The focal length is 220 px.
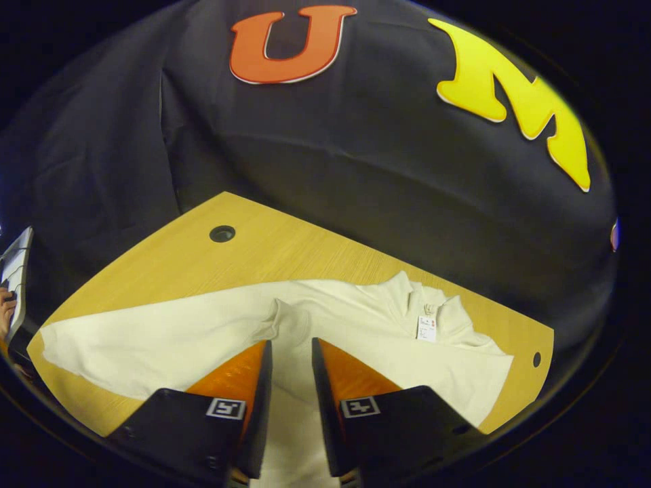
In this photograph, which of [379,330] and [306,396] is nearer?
[306,396]

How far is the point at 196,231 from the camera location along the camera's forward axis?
0.387 meters

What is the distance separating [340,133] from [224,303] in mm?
371

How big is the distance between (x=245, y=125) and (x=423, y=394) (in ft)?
1.778

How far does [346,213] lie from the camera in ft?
1.440

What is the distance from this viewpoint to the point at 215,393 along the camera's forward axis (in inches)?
2.59

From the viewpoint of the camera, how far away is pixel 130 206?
460 millimetres

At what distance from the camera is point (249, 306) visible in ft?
0.922

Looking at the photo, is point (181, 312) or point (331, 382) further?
point (181, 312)

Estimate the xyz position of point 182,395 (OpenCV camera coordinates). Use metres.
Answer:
(-0.057, 0.073, 0.054)

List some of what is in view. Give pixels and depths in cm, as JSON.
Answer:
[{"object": "wooden table", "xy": [264, 251], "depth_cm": 38.2}, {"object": "cream long-sleeved garment", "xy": [401, 352], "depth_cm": 25.6}]

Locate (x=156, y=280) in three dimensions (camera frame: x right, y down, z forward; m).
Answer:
(-0.276, 0.069, 0.275)

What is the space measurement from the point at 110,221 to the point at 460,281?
1001 mm

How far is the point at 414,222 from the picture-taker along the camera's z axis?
38.9 cm

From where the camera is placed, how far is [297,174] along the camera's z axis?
0.427m

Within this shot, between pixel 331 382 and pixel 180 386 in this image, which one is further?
pixel 180 386

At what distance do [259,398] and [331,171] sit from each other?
40.4 cm

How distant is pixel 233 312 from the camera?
10.50 inches
